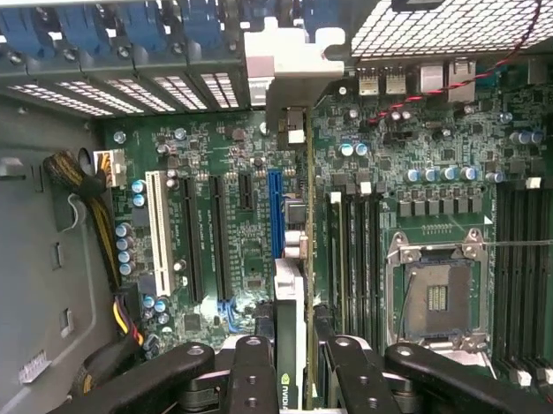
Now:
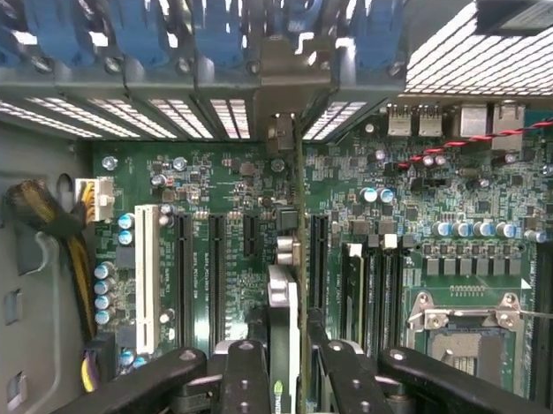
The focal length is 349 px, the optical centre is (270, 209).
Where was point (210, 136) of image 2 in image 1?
[204, 107]
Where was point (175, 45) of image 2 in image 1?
[169, 32]
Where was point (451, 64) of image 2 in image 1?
[399, 30]
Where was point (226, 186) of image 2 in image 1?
[222, 151]
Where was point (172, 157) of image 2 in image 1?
[173, 128]
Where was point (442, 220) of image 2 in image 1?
[412, 168]
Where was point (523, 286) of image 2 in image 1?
[486, 222]
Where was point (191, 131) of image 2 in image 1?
[187, 104]
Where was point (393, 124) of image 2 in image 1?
[363, 85]
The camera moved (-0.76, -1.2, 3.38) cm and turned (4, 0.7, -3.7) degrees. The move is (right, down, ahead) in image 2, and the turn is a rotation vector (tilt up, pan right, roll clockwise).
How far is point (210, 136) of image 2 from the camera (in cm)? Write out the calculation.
In image 1: (204, 107)
Lens distortion: small
Without the rotation = (204, 107) rotated by (-4, -0.7, 3.7) degrees = (207, 129)
Shift in y = 129 - 136 = -7 px, too small to triangulate
Depth by eye ≈ 19.0 cm
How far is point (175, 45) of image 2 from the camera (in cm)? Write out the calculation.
In image 1: (169, 32)
Lens distortion: small
Without the rotation = (169, 32) rotated by (-4, -0.7, 3.7) degrees = (178, 55)
Shift in y = 55 - 45 = 10 px
Pixels from centre = 55 - 209 = -154 px
Depth = (focal length * move down - pixels from centre * move ahead) / shift = (349 * (-1.2) - (-154) * 3.38) / 10 = (-418.8 - (-520.52)) / 10 = 101.72 / 10 = 10.2 cm
